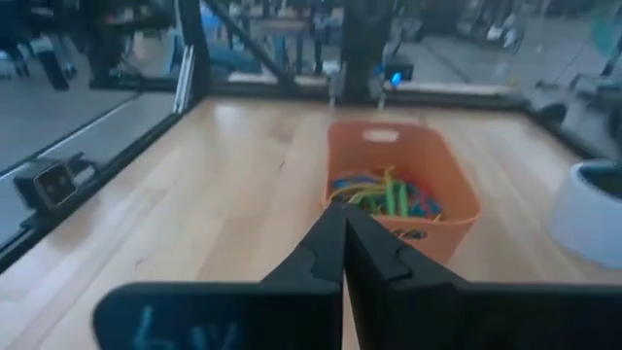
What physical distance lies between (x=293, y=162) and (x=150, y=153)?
0.755 ft

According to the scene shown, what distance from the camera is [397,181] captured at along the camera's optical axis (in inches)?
15.44

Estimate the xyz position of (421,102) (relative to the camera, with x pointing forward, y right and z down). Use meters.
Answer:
(0.700, 0.247, -0.159)

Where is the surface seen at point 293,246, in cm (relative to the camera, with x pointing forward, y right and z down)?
(33.8, -1.8, 7.7)

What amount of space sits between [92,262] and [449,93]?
73.2cm

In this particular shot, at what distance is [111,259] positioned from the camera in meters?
0.315

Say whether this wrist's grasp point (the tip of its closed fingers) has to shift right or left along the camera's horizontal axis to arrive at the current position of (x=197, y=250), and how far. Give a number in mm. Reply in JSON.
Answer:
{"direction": "left", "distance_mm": 127}

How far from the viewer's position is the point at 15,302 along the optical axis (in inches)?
10.67

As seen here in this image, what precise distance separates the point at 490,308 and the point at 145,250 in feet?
1.163

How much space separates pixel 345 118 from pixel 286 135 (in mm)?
144

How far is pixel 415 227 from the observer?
0.848 ft

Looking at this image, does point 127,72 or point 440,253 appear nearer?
point 440,253

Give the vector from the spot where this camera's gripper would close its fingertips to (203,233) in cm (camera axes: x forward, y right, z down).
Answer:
(24.1, -12.8, 4.7)

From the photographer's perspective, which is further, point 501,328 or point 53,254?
point 53,254

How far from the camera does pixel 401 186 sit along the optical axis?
1.241 feet

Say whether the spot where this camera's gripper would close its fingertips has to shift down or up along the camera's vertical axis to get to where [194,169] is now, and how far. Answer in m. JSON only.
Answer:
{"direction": "up", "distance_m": 0.025}

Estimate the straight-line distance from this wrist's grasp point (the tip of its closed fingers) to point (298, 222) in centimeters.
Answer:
26.5

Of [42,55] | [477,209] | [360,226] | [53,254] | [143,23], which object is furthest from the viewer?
[143,23]

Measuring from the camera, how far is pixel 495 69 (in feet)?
10.225

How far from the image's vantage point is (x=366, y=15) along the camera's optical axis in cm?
52.7

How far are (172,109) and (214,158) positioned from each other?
9.60 inches

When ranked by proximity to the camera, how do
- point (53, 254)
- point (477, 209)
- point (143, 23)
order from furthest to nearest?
point (143, 23) → point (53, 254) → point (477, 209)

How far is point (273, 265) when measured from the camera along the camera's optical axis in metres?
0.313

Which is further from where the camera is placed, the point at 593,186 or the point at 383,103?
the point at 383,103

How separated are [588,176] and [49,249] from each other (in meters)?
0.581

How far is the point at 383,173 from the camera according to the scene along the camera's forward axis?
439 mm

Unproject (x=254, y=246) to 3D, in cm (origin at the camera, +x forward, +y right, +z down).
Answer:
(33.6, -5.9, 7.6)
